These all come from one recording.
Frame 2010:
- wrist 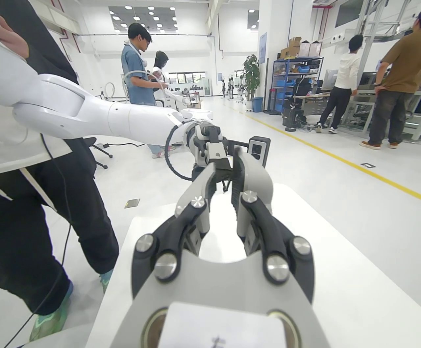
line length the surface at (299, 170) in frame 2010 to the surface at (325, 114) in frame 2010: 1.98 m.
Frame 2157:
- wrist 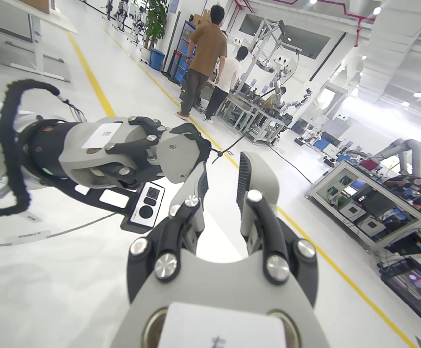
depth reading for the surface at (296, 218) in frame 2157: 2.11 m.
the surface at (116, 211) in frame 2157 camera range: 0.19 m.
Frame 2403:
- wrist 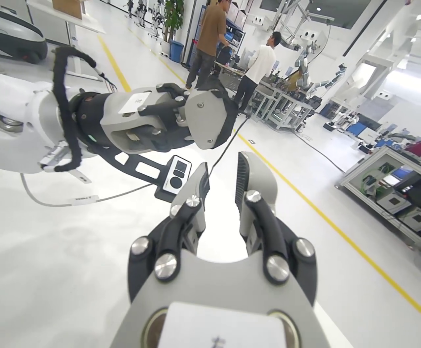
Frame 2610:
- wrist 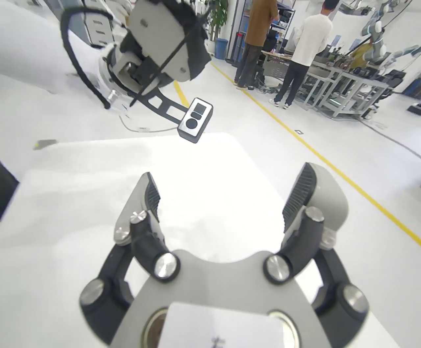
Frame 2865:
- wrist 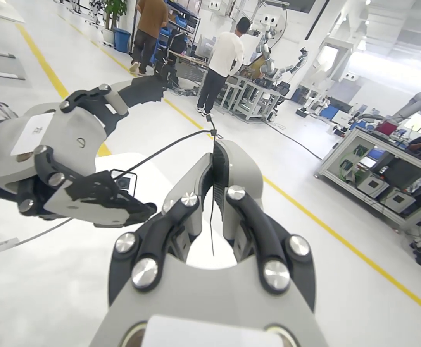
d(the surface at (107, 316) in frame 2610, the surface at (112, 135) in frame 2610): 1.73 m.
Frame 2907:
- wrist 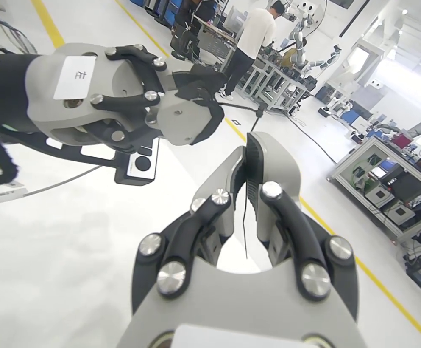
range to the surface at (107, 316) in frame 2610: 0.06 m.
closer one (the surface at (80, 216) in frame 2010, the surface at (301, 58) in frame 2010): The surface at (80, 216) in frame 2010.
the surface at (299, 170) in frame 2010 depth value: 1.96 m.
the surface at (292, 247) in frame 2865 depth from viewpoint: 0.07 m.
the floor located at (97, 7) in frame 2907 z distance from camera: 2.95 m.
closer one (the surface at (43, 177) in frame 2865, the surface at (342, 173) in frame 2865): The surface at (43, 177) in frame 2865.
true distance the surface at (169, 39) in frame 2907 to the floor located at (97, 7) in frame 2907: 1.16 m.
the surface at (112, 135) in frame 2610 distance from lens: 1.42 m.
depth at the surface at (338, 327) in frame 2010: 0.26 m.
